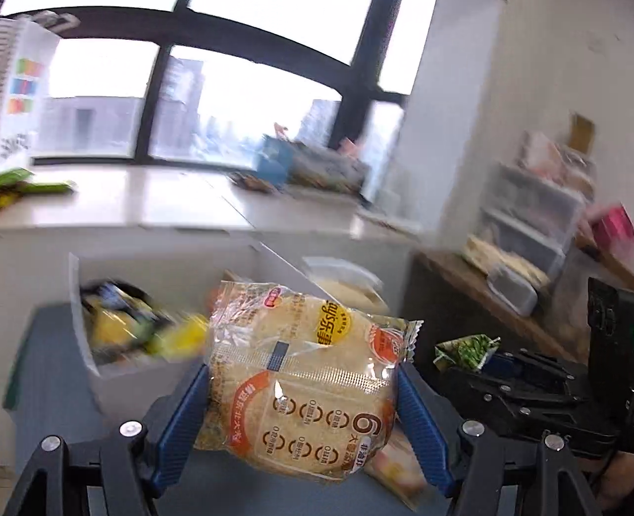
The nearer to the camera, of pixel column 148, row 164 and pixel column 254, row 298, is pixel column 254, row 298.
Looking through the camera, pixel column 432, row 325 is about 109.3 cm away.
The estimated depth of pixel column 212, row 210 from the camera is 55.2 cm.
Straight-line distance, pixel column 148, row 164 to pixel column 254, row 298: 91.4 cm.
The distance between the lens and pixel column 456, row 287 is 69.3 cm.
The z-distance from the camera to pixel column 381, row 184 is 96.5 cm.
